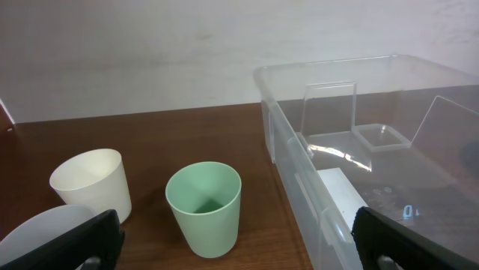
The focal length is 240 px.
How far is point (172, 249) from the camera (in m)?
0.280
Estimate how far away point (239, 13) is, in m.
0.527
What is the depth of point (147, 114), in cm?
61.4
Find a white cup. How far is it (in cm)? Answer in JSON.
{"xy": [100, 187], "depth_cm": 26.7}
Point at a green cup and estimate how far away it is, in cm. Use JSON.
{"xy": [203, 187], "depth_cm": 29.0}
